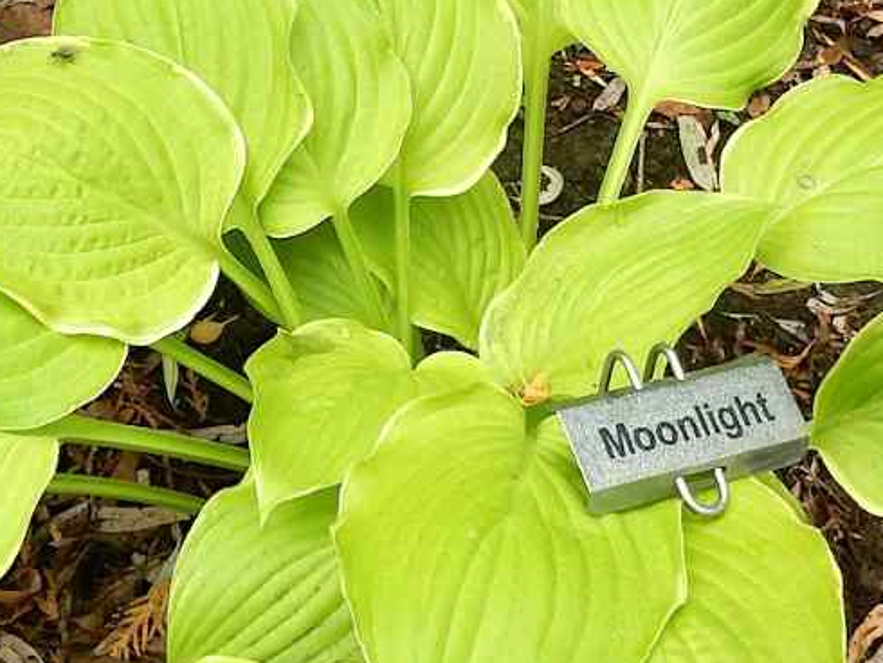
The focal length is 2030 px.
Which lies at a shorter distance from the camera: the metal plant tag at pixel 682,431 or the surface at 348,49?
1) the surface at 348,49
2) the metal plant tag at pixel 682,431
2) the metal plant tag at pixel 682,431
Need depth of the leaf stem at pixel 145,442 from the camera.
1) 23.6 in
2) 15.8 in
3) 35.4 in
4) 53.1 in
3) 35.4 in
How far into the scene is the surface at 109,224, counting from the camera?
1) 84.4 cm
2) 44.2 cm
1) 84.4 cm
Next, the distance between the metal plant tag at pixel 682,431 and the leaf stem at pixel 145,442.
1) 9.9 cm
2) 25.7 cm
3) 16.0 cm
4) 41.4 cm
2) 25.7 cm
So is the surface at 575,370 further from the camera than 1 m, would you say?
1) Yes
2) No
2) No
